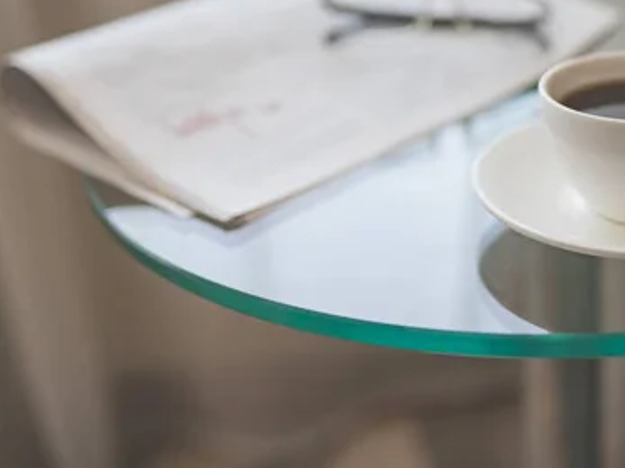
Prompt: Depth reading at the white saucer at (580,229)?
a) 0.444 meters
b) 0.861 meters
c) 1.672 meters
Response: b

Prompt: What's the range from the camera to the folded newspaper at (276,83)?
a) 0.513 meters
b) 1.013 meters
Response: b

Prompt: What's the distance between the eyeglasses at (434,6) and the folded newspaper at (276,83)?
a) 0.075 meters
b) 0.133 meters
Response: b

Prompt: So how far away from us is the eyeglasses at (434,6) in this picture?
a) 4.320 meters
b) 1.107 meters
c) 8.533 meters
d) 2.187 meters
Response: b

